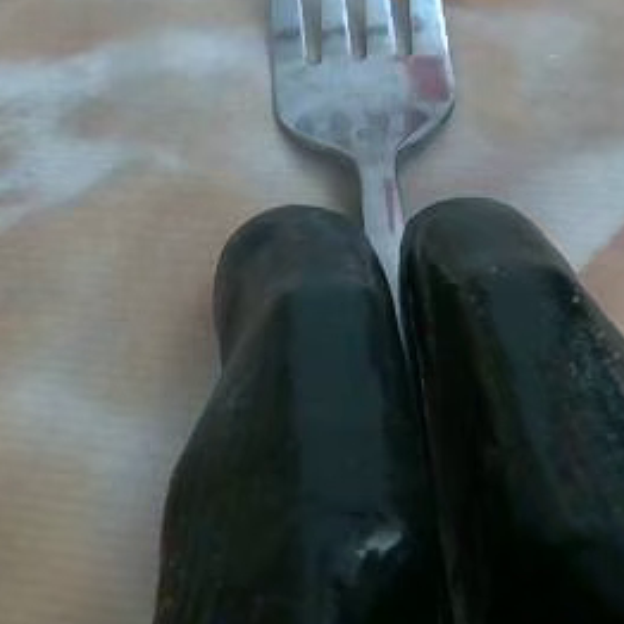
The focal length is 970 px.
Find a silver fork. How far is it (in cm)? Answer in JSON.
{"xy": [363, 98], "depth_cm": 13.5}
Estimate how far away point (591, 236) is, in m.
0.115
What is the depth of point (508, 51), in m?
0.135
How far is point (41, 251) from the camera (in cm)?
12.1
